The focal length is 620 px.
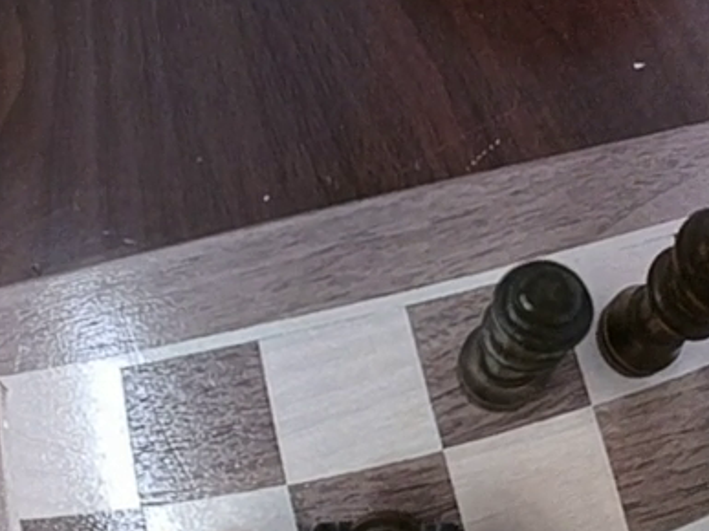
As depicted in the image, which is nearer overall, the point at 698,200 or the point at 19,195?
the point at 698,200

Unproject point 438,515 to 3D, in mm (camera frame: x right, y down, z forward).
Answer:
(15, 47, 110)

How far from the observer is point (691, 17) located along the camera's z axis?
0.568ft

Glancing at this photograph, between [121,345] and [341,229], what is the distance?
5.4cm

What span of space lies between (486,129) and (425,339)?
0.232ft

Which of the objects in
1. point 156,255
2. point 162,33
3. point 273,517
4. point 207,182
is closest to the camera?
point 273,517

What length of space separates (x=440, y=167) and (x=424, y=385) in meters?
0.066

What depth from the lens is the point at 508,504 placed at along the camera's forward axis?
0.109 m

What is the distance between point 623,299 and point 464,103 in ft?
0.265

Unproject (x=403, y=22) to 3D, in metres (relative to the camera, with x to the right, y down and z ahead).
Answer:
(0.015, -0.074, 0.179)

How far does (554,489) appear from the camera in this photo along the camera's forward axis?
0.359 ft

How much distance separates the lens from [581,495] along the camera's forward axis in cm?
10.8

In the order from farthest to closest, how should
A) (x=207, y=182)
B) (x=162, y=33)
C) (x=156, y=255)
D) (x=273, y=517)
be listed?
(x=162, y=33)
(x=207, y=182)
(x=156, y=255)
(x=273, y=517)

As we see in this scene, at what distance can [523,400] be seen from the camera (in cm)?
11.0

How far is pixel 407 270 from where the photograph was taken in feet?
0.417

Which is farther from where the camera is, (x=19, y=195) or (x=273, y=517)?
(x=19, y=195)

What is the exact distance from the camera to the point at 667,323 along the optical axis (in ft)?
0.290

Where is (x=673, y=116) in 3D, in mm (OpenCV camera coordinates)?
(93, -43, 161)

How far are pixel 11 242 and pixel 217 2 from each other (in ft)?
0.330

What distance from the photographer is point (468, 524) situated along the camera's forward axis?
0.109 m

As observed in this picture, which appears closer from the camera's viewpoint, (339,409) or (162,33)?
(339,409)

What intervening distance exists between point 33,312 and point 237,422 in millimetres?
55

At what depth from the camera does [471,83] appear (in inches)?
6.68
